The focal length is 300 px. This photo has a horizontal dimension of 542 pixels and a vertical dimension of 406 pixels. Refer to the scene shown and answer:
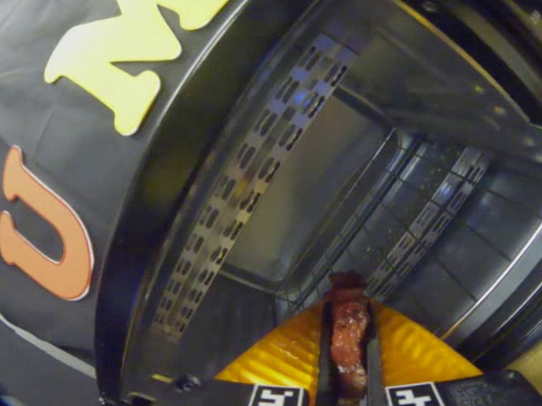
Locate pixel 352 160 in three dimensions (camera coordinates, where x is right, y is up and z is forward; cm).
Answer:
(8.1, 4.9, 29.7)

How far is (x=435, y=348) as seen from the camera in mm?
85

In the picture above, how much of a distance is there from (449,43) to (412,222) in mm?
141

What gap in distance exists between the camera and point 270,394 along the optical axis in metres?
0.069

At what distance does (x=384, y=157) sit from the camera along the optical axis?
0.274m

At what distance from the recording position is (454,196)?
6.61 inches

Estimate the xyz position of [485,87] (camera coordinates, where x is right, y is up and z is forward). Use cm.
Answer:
(7.6, 4.9, 8.3)

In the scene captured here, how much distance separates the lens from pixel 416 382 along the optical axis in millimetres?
69

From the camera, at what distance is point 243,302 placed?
30.3cm

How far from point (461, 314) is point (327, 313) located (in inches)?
2.75

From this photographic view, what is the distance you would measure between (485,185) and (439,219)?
0.131 ft

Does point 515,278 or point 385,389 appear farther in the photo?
point 515,278

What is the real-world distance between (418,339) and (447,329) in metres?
0.047

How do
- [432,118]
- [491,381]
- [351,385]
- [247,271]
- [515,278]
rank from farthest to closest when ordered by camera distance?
1. [247,271]
2. [432,118]
3. [515,278]
4. [351,385]
5. [491,381]

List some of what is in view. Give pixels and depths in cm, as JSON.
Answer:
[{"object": "black toaster oven", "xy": [320, 152], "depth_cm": 30.1}]

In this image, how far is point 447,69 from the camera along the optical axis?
0.091 m

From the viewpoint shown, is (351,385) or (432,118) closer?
(351,385)

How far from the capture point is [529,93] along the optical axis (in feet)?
0.214
